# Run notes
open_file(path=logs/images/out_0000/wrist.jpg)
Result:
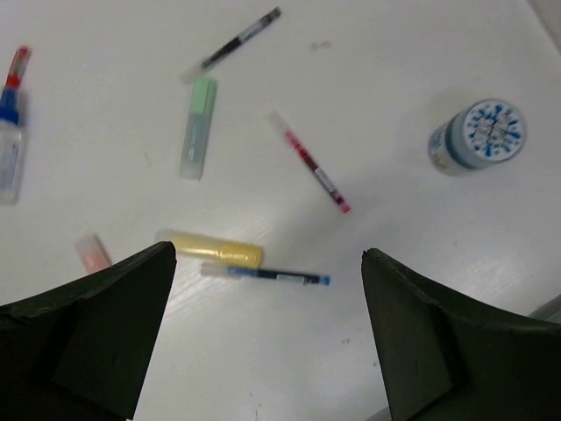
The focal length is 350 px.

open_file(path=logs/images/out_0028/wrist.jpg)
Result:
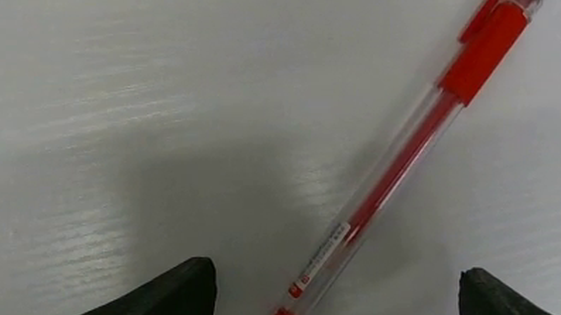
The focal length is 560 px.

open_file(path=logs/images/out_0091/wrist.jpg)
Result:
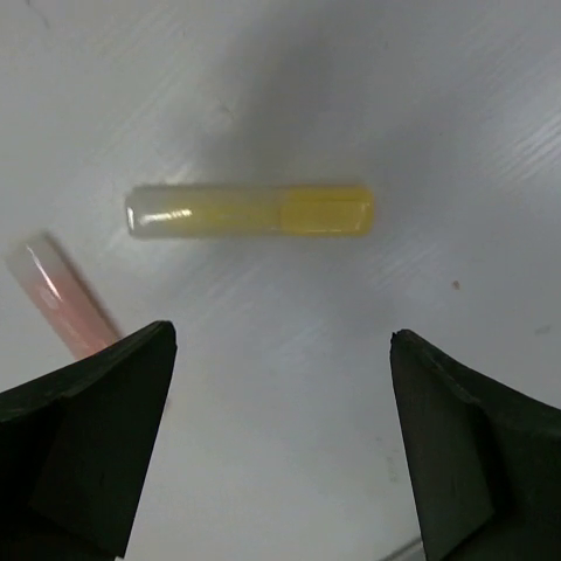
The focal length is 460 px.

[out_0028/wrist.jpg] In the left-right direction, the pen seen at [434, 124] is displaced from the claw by 2.8 cm to the right.
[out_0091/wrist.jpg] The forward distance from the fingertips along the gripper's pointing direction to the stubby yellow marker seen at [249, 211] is 8.5 cm.
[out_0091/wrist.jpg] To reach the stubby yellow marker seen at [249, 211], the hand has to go left.
